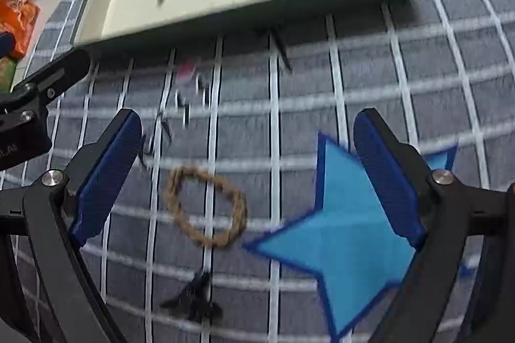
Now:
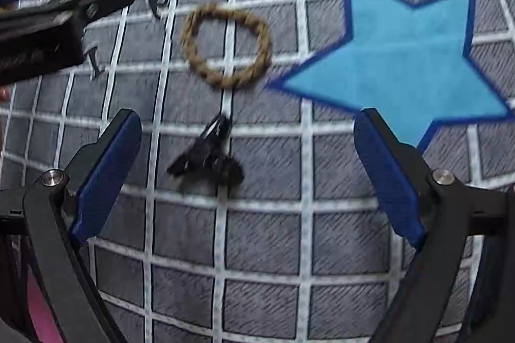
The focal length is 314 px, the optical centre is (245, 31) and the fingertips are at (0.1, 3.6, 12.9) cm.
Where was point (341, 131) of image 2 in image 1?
[303, 289]
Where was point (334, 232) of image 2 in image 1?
out of view
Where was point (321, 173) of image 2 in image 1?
[285, 317]
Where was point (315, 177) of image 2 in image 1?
[280, 319]
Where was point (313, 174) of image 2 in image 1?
[278, 317]
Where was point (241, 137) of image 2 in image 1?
[220, 286]
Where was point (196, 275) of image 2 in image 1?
out of view
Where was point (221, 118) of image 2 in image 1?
[203, 271]
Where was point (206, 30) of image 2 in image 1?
[188, 188]
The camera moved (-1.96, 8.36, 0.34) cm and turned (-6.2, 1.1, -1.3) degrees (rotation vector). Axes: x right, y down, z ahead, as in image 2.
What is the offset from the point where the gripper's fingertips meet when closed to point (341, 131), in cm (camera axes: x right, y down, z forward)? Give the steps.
Same point in image 1: (303, 289)
Lens distortion: too large to triangulate
Depth by eye ≈ 14.4 cm
Right of the camera ≈ 4.7 cm
Down from the camera ≈ 4.9 cm
Offset = (right, down, depth) - fingertips = (4.7, 4.9, 14.4) - (0.1, 3.6, 12.9) = (4.6, 1.3, 1.5) cm
Would closing now pinch that exact spot? maybe
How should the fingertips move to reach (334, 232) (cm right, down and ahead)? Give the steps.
Same point in image 1: out of view, so can't triangulate
Depth by eye ≈ 12.2 cm
Right of the camera ≈ 4.2 cm
Down from the camera ≈ 9.5 cm
Offset = (right, down, depth) - fingertips = (4.2, 9.5, 12.2) - (0.1, 3.6, 12.9) = (4.1, 5.9, -0.7) cm
Would closing now pinch that exact spot? no
